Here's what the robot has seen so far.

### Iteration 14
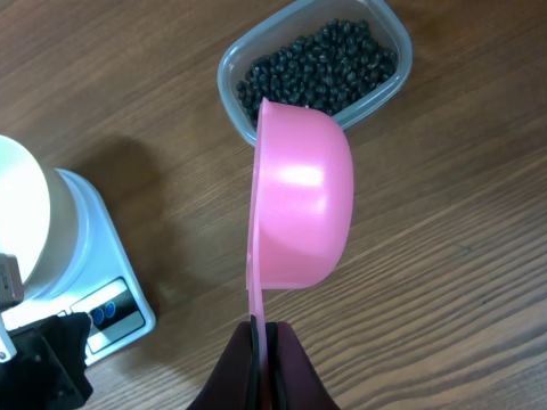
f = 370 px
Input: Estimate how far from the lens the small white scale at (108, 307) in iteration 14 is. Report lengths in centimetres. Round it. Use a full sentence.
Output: The camera's distance to the small white scale at (108, 307) in iteration 14 comes out to 37 centimetres.
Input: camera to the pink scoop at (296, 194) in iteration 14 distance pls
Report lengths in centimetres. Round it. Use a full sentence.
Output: Judging by eye, the pink scoop at (296, 194) in iteration 14 is 9 centimetres from the camera.

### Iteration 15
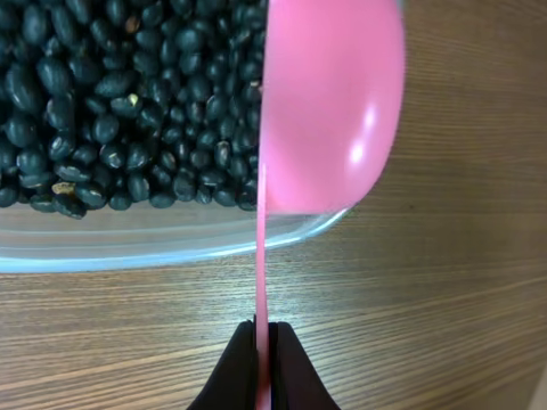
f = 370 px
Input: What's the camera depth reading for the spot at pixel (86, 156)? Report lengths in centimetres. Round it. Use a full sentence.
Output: The spot at pixel (86, 156) is at a depth of 12 centimetres.

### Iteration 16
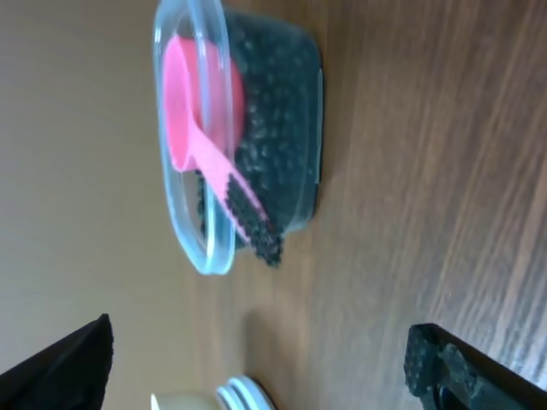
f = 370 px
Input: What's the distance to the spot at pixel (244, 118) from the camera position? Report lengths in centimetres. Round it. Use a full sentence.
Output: The distance from the camera to the spot at pixel (244, 118) is 19 centimetres.
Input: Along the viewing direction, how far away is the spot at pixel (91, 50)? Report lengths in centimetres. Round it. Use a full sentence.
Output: Along the camera's viewing axis, the spot at pixel (91, 50) is 48 centimetres out.

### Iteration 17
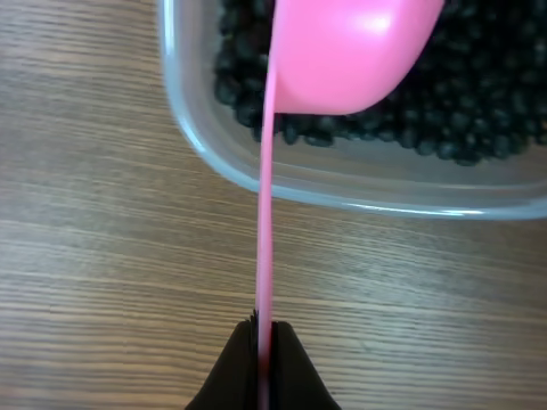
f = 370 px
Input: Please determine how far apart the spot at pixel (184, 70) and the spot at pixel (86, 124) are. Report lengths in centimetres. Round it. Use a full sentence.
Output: Measured point to point, the spot at pixel (184, 70) and the spot at pixel (86, 124) are 10 centimetres apart.
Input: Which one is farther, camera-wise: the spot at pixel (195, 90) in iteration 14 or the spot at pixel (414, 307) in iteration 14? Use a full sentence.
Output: Between the spot at pixel (195, 90) in iteration 14 and the spot at pixel (414, 307) in iteration 14, the greater distance from the camera belongs to the spot at pixel (195, 90) in iteration 14.

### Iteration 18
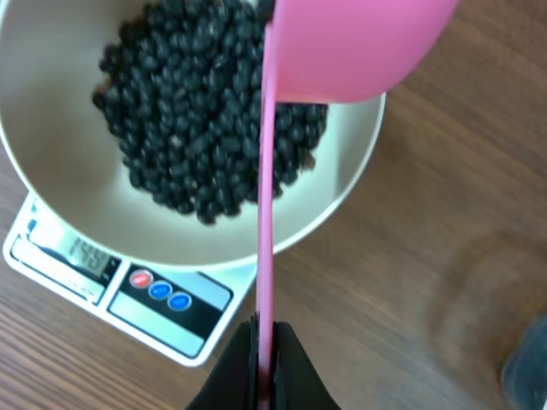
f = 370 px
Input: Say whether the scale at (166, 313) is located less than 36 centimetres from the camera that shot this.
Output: yes
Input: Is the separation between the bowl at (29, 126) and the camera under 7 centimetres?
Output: no
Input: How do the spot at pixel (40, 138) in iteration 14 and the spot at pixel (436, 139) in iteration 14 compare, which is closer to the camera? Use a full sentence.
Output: Of the spot at pixel (40, 138) in iteration 14 and the spot at pixel (436, 139) in iteration 14, the lower depth value goes to the spot at pixel (436, 139) in iteration 14.
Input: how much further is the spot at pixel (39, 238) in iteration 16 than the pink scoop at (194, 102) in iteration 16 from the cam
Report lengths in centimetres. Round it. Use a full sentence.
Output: Compared with the pink scoop at (194, 102) in iteration 16, the spot at pixel (39, 238) in iteration 16 is farther from the lens by 34 centimetres.
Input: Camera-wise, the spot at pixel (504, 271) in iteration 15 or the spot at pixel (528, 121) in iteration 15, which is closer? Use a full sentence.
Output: Of the spot at pixel (504, 271) in iteration 15 and the spot at pixel (528, 121) in iteration 15, the camera is closer to the spot at pixel (528, 121) in iteration 15.
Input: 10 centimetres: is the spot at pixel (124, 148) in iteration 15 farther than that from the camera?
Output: yes
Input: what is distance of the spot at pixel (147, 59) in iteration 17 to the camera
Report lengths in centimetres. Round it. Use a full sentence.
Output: The z-distance from the camera to the spot at pixel (147, 59) in iteration 17 is 17 centimetres.
